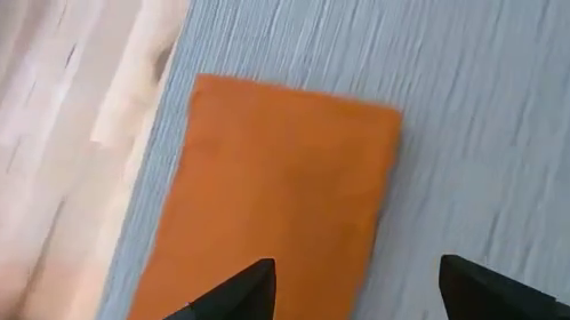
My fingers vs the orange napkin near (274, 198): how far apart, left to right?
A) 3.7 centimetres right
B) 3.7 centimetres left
B

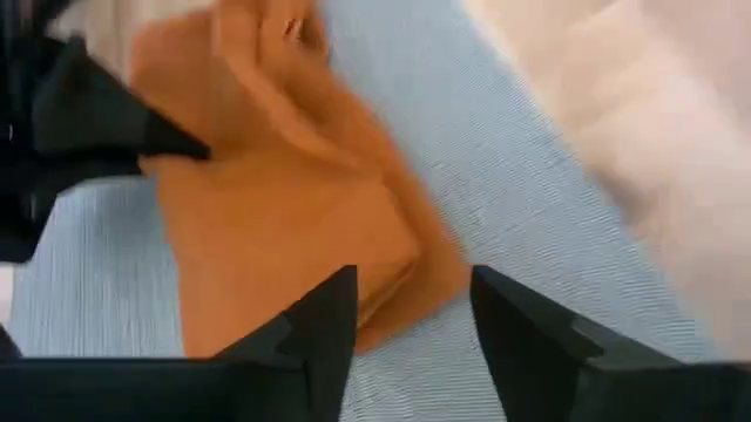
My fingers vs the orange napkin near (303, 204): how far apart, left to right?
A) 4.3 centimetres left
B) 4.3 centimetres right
A

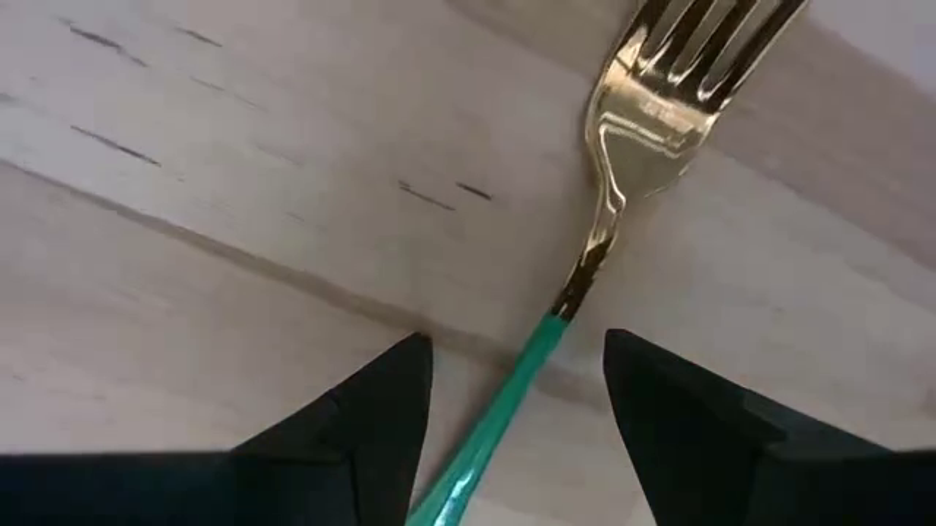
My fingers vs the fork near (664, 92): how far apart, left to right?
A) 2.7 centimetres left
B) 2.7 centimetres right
B

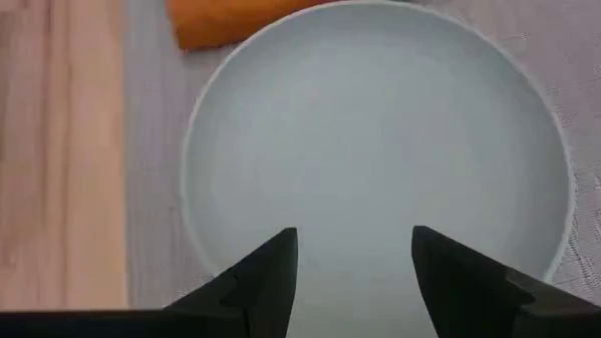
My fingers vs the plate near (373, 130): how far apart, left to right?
1.9 centimetres right

